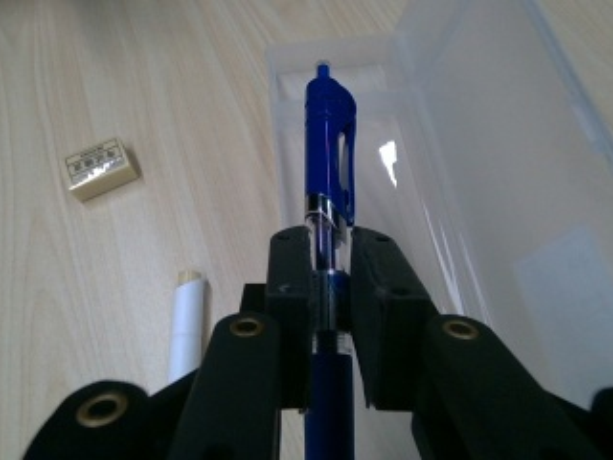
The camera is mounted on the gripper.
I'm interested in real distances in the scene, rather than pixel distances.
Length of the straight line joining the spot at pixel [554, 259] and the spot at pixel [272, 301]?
4in.

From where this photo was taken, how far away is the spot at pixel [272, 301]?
3in.

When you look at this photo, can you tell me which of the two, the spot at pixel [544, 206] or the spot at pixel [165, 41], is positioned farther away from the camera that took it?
The spot at pixel [165, 41].

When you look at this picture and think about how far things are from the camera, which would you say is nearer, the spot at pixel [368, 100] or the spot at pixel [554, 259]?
The spot at pixel [554, 259].

